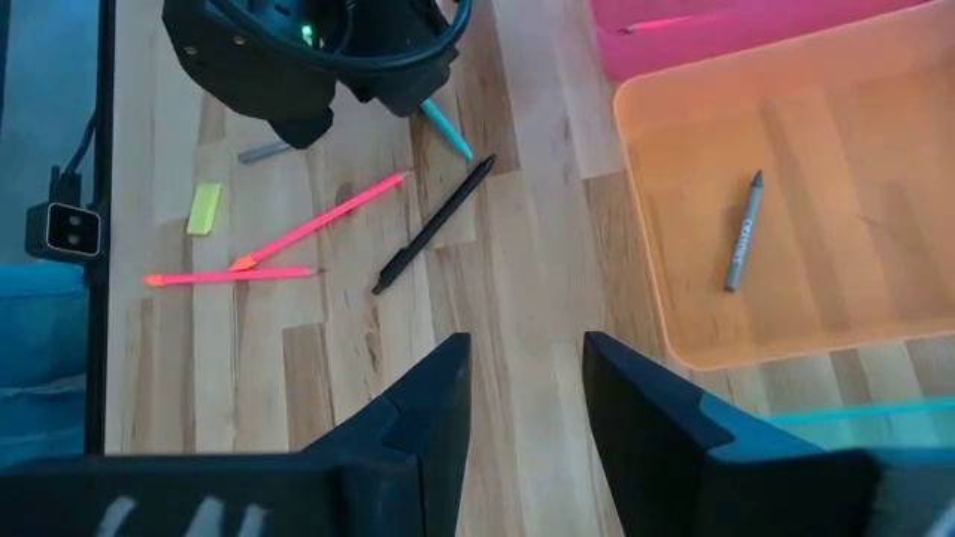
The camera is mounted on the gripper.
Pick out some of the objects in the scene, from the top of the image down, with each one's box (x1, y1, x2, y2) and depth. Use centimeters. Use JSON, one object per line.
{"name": "orange plastic bin", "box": [615, 1, 955, 370], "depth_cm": 33.6}
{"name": "blue pen", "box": [421, 98, 473, 161], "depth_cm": 40.4}
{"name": "gray crayon", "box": [237, 142, 291, 164], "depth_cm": 44.3}
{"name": "black pen", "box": [372, 155, 495, 295], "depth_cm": 38.9}
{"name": "gray marker", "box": [725, 170, 763, 292], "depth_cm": 33.8}
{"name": "pink pencil", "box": [228, 173, 406, 271], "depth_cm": 41.5}
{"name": "yellow-green eraser", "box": [187, 183, 221, 236], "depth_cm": 44.7}
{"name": "black camera", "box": [25, 201, 103, 264], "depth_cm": 41.9}
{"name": "pink pencil", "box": [142, 267, 316, 288], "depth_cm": 43.8}

